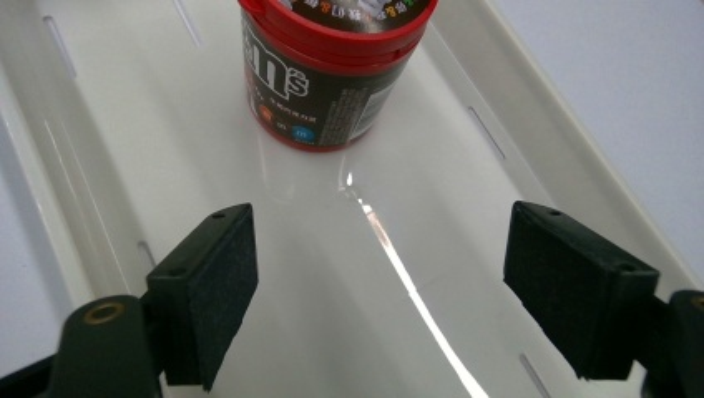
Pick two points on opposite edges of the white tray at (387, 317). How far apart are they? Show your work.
Actual size: about 23.0 cm
Edges: (35, 198), (628, 198)
Size in pixels = 628 - 35 = 593 px
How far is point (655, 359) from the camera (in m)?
0.063
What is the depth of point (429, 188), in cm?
18.3
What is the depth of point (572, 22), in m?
0.256
